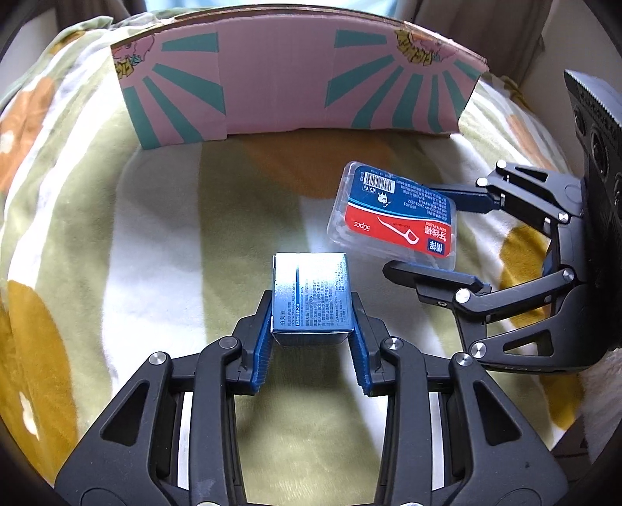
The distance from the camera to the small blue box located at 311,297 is 4.0 in.
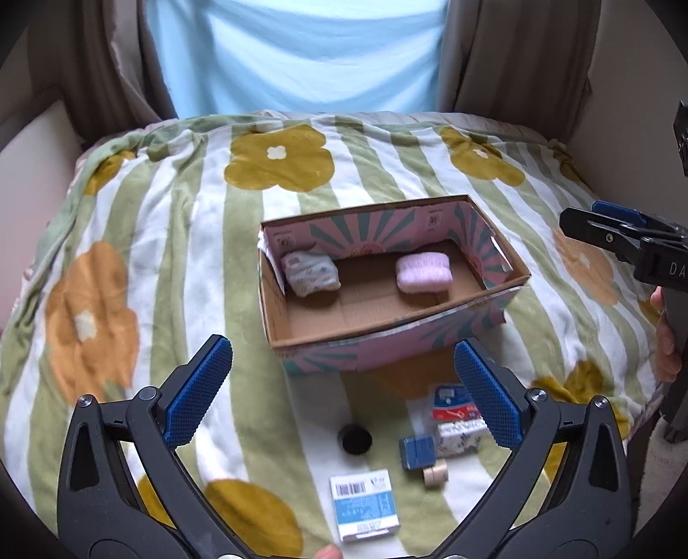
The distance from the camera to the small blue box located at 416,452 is 9.7 in.
